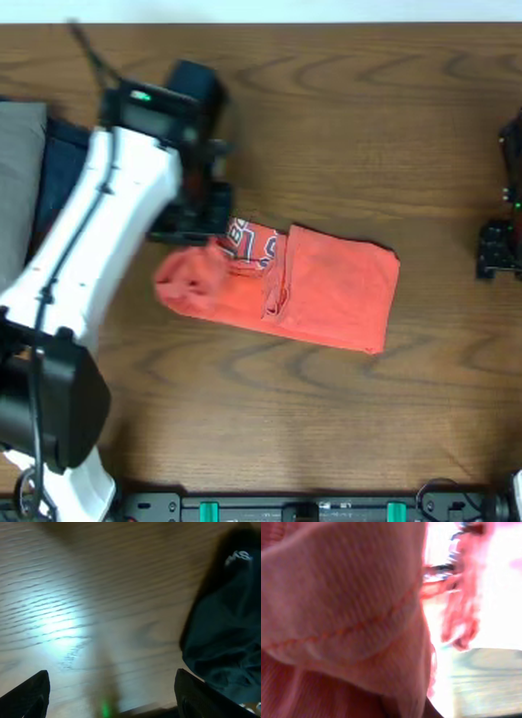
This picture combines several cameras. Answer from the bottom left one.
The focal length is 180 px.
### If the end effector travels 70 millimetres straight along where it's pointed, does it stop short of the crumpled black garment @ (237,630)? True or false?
True

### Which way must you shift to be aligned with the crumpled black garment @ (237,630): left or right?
right

